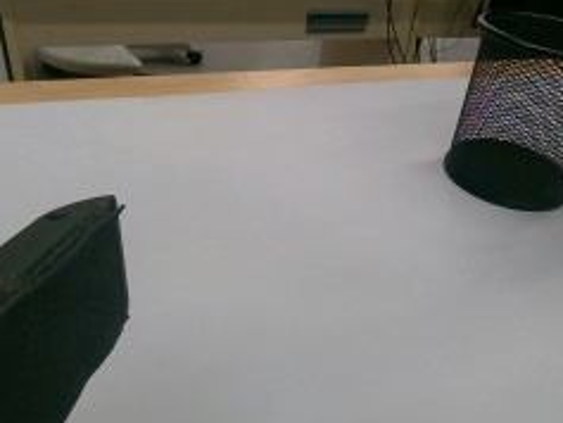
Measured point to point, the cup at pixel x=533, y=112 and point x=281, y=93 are 207 millimeters apart.
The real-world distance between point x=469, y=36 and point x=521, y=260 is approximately 1668 millimeters.
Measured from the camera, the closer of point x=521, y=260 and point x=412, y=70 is point x=521, y=260.
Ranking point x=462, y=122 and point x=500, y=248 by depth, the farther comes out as point x=462, y=122.
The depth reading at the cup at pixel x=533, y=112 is 272 millimeters.
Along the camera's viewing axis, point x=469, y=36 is 1715 millimeters out.
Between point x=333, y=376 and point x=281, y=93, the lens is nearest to point x=333, y=376.
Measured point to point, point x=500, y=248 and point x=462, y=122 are 90 millimeters apart.
